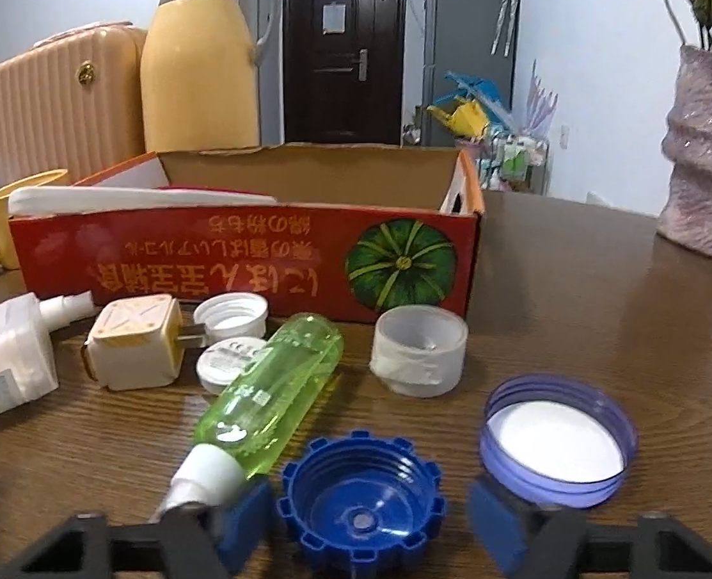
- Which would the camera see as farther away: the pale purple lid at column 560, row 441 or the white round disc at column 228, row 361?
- the white round disc
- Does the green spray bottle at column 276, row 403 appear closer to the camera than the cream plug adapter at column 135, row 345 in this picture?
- yes
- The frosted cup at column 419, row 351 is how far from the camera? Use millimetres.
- 209mm
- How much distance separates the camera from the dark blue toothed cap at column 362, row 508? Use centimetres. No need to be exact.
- 14cm
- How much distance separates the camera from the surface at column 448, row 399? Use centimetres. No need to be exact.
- 22cm
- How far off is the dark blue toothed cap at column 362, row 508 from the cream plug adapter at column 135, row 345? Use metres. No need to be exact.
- 0.14m
